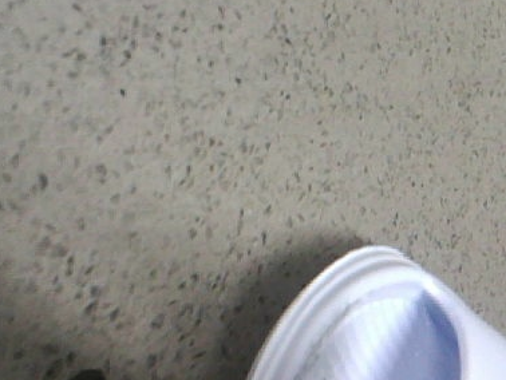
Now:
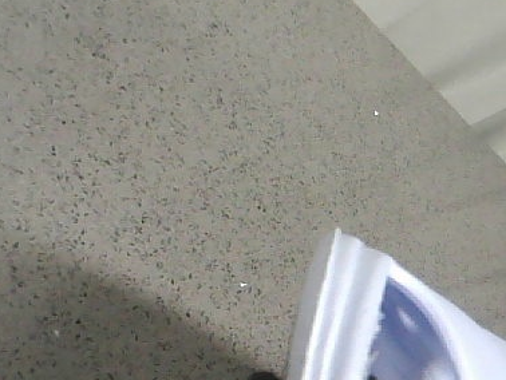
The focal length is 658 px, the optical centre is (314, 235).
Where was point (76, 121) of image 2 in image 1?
[425, 186]
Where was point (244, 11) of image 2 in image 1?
out of view
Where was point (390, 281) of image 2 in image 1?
moved
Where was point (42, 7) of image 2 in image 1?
[430, 36]
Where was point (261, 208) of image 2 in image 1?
out of view
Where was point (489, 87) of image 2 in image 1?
out of view
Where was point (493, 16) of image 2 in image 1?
out of view
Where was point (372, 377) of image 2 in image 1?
moved
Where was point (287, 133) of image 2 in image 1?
out of view
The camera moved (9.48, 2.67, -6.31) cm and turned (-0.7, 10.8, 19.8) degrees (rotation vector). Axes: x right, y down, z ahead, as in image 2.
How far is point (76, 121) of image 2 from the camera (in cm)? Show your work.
In image 1: (425, 186)
Lens distortion: small
Without the rotation = (425, 186) rotated by (0.7, -10.8, -19.8) degrees = (278, 165)
Disparity in x = 278 - 76 = 202 px
Pixels from centre = 278 - 314 = -36 px
Depth = (focal length × move right - pixels from centre × move ahead) / disparity = (658 × 9.48 - (-36) × (-6.31)) / 202 = (6237.84 - 227.16) / 202 = 6010.68 / 202 = 29.8 cm
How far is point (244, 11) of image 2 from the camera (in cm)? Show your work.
In image 1: out of view, so can't triangulate
Depth ≈ 43.6 cm
